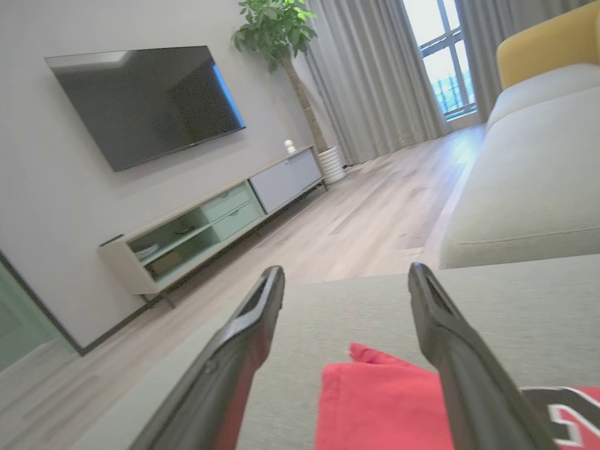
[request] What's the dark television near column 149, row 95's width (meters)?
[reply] about 0.72 m
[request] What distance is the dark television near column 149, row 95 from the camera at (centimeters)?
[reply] about 211 cm
